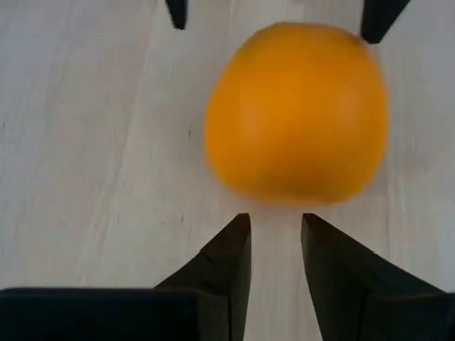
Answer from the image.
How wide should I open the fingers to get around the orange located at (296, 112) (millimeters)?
75 millimeters
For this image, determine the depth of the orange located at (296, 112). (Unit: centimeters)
11.1 centimeters
